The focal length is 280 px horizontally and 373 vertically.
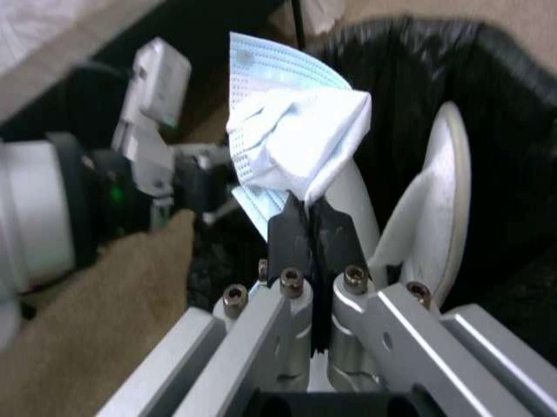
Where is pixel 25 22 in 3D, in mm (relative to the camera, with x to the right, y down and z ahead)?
(-417, -224, 458)

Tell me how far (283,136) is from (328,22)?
0.856 meters

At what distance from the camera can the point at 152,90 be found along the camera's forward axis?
0.201 m

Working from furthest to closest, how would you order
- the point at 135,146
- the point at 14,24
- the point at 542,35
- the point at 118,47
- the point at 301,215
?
1. the point at 542,35
2. the point at 118,47
3. the point at 14,24
4. the point at 135,146
5. the point at 301,215

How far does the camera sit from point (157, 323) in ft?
2.063

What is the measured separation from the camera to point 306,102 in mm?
140

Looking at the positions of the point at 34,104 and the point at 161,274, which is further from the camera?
the point at 161,274

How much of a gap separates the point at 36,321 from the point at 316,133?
89.7 cm

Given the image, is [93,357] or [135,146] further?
[93,357]

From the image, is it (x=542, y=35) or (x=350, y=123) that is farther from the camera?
(x=542, y=35)

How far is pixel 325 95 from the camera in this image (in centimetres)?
13.8

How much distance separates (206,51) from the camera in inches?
27.15

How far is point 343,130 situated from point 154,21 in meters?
0.603

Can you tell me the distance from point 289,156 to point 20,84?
59.6 cm

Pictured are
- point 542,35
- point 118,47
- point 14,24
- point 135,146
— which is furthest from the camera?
point 542,35

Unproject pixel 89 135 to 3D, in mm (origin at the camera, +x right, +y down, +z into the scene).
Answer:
(-416, -114, 604)

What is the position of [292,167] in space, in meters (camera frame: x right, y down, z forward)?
(0.005, -0.014, 0.137)

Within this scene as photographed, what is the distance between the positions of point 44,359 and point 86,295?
13.0 centimetres

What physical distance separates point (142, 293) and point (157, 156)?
558mm

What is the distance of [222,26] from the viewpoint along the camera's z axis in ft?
2.240

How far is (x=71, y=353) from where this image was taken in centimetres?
64.4

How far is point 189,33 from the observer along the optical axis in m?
0.644

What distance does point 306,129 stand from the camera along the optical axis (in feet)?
0.453
